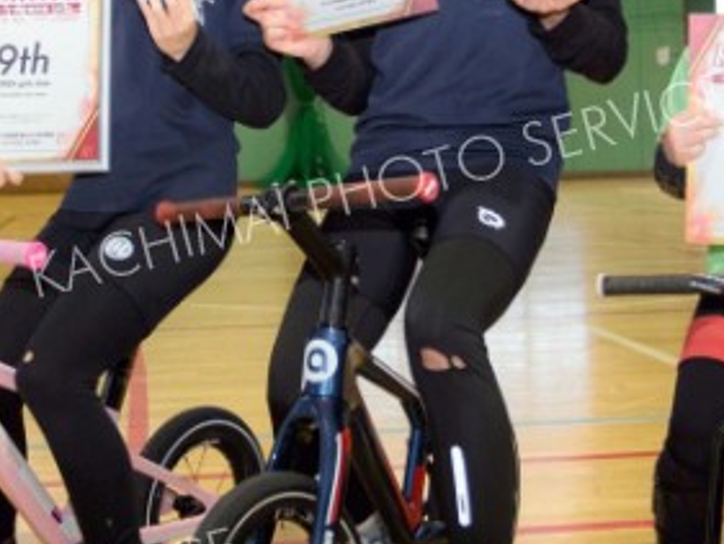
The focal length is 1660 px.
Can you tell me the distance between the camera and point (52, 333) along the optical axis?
99.3 inches

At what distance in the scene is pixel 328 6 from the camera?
7.84ft

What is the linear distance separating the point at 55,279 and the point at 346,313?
0.58 m

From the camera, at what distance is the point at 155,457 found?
10.2 feet

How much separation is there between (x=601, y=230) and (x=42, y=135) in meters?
9.54

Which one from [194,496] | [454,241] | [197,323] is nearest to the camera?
[454,241]

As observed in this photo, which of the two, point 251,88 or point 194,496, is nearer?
point 251,88

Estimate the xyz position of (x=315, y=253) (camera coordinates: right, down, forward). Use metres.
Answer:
(-0.06, -0.03, 2.31)

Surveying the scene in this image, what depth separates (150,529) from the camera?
9.25 ft

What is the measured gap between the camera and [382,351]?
19.8ft

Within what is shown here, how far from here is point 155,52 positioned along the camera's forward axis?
2659 mm

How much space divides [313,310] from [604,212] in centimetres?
1151

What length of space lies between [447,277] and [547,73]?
39 centimetres

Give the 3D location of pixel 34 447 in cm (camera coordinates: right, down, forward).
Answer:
(-88, 47, 449)

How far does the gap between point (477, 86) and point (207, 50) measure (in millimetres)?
413

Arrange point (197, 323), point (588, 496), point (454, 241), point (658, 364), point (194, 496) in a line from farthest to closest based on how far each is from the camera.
point (197, 323), point (658, 364), point (588, 496), point (194, 496), point (454, 241)

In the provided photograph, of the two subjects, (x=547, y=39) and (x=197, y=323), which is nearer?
(x=547, y=39)

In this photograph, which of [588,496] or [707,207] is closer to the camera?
[707,207]

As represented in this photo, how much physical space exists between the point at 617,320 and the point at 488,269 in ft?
15.3

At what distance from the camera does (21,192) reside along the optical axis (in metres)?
18.4

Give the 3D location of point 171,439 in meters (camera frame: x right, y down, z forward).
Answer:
(-0.36, 0.31, 3.14)

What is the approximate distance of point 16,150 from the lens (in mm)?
2493

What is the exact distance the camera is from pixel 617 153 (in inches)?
777
